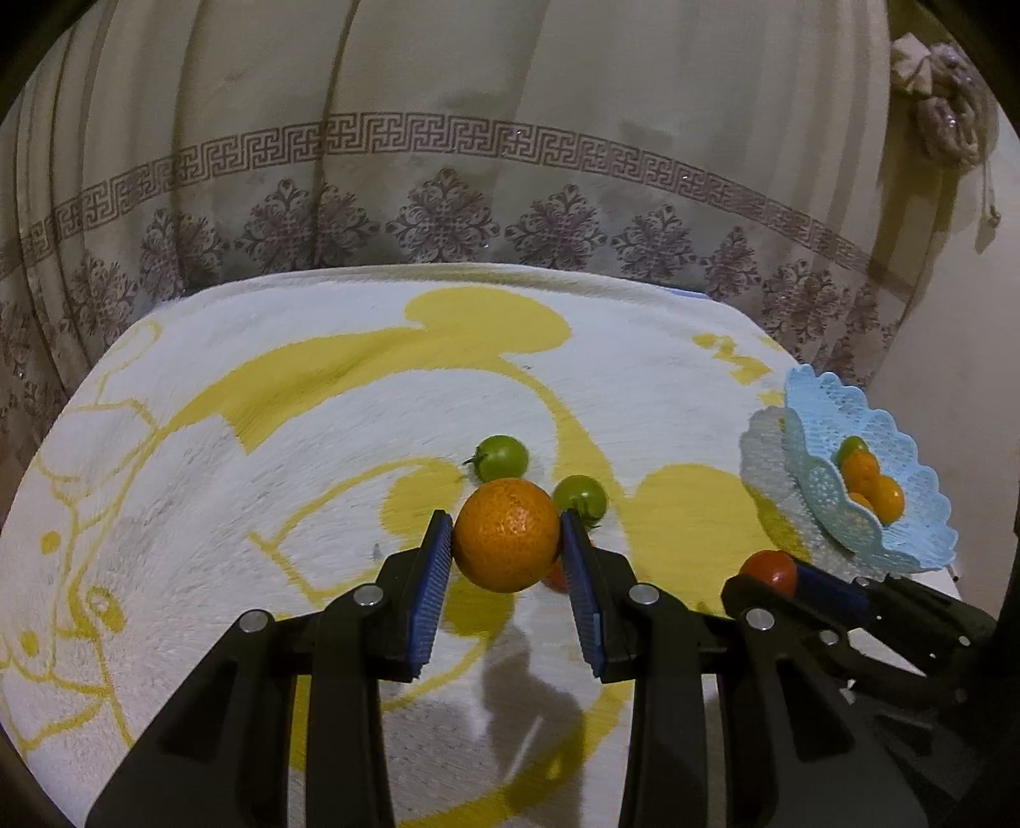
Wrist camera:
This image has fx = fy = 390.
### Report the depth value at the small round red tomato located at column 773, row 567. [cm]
Approx. 11.6 centimetres.

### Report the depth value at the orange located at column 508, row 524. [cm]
Approx. 10.9 centimetres.

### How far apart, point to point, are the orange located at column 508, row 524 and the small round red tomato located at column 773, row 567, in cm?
Approx. 10.4 centimetres.

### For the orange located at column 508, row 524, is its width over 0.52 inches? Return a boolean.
True

